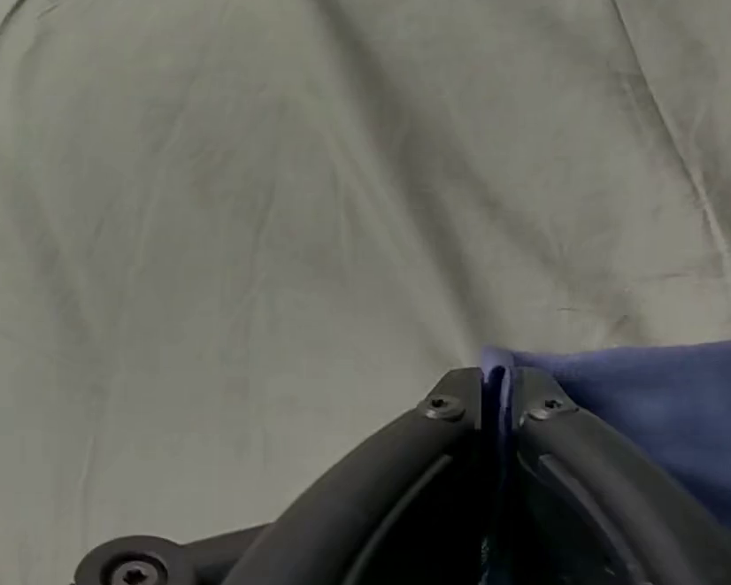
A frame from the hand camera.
Along the optical axis, what's the offset from point column 694, row 408 to point column 294, row 250 (cm)? Format: JSON
Answer: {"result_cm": 6.4}
Report the depth value at point column 645, row 3. Give it in cm. Format: JSON
Answer: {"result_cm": 16.4}
I want to know how far point column 158, row 463 is from the camera. Give it in cm. Format: JSON
Answer: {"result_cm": 15.6}
Next, the distance between point column 158, row 463 and point column 694, row 408. Give it in cm. Format: JSON
Answer: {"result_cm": 15.6}
Point column 333, row 540 vs point column 525, row 251, which is nearer the lens? Format: JSON
Answer: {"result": "point column 333, row 540"}
Kindly provide the distance between point column 525, row 251 and point column 217, row 239. Give it in cm. Format: JSON
Answer: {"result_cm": 11.0}
I'd like to know the distance between point column 333, row 540 and point column 645, row 3. Give it in cm. Format: JSON
Answer: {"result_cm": 22.0}
